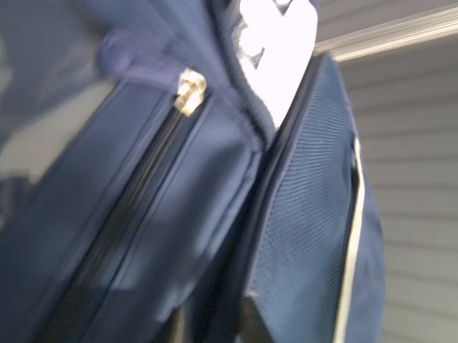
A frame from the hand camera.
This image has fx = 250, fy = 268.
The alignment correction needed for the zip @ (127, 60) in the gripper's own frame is twenty-five millimetres left and eighty-one millimetres up.
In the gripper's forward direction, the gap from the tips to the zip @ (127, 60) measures nineteen millimetres.
